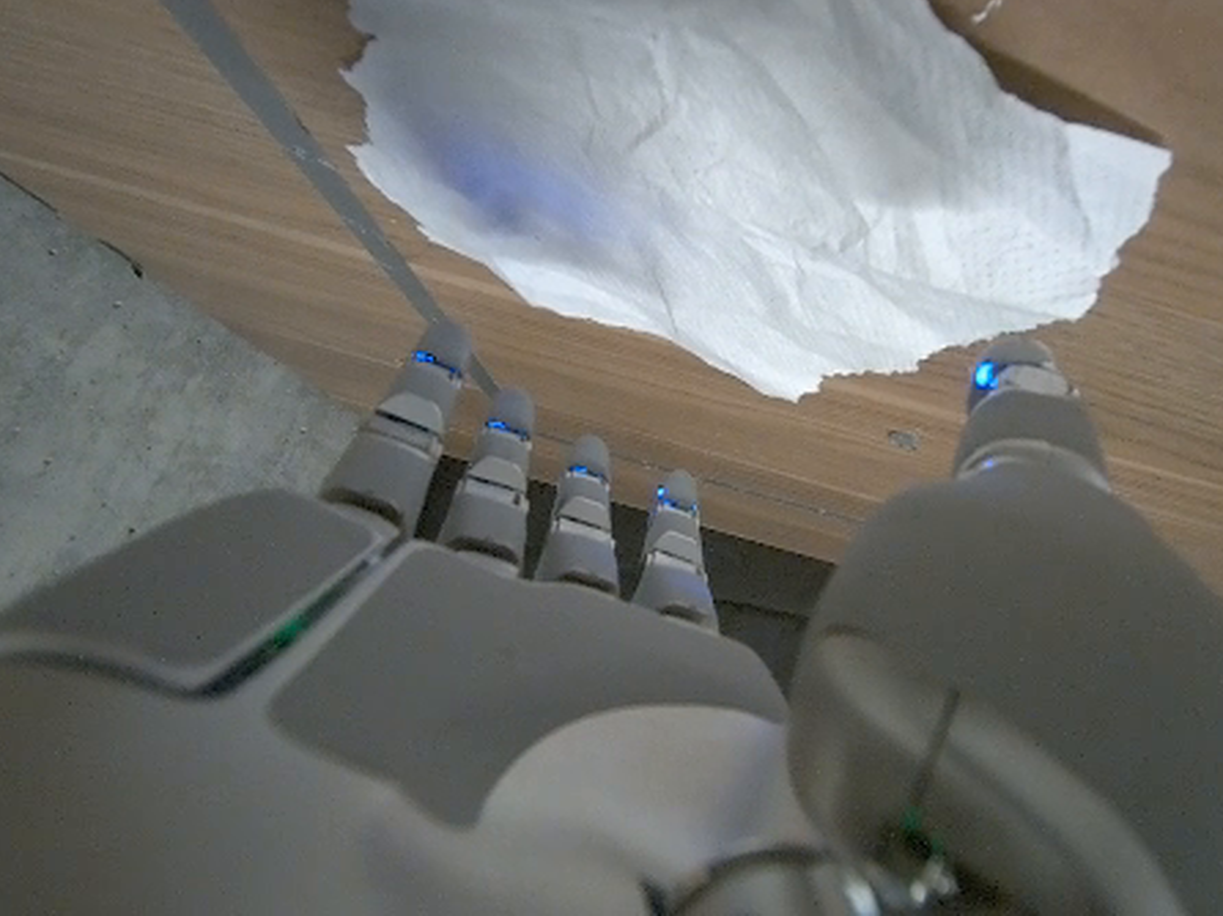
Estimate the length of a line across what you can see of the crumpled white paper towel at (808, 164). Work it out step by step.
Actual size: about 24.2 cm
Endpoints: (357, 164), (1169, 164)
Size in the image = 1169 - 357 = 812 px
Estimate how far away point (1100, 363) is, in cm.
21.5
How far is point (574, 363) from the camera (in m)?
0.350
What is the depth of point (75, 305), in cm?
37.2
